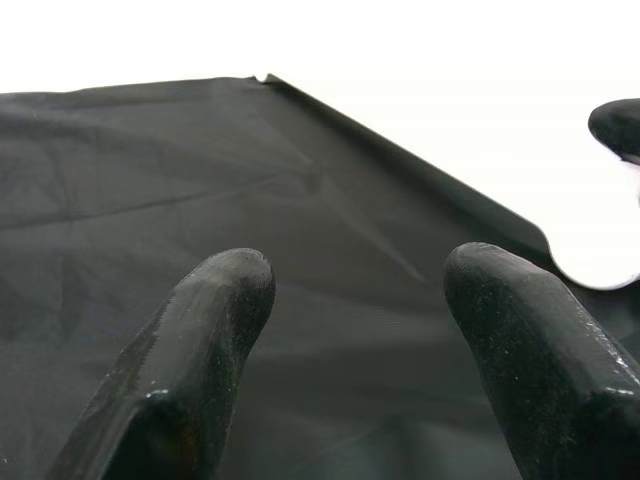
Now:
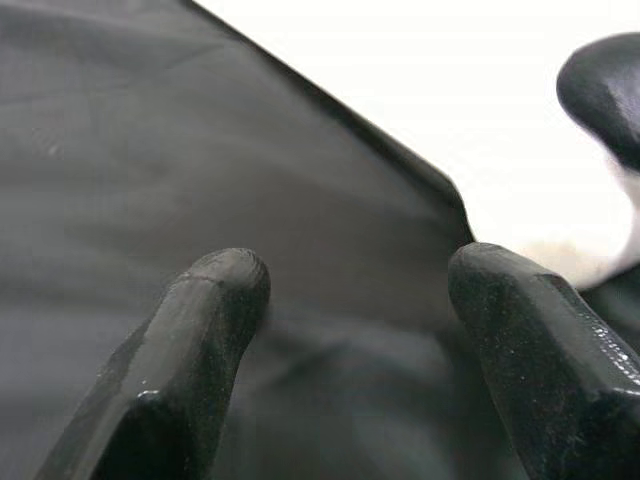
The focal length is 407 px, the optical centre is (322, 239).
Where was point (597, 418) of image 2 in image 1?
on the gripper
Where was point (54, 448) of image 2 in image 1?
on the gripper
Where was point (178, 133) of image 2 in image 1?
hidden
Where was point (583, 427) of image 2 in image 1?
on the gripper
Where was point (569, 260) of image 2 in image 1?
hidden
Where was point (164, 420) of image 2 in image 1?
on the gripper
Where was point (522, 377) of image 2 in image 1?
on the gripper
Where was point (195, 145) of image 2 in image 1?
hidden
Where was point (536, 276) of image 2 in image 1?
on the gripper
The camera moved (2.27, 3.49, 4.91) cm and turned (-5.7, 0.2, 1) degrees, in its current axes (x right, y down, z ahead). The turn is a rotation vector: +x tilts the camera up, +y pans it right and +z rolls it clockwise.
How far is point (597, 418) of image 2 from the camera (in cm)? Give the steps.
Match in image 1: it moves with the camera, so can't triangulate
Depth by eye ≈ 5.6 cm
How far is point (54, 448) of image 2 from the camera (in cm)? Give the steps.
Match in image 1: it moves with the camera, so can't triangulate
Depth by eye ≈ 5.5 cm
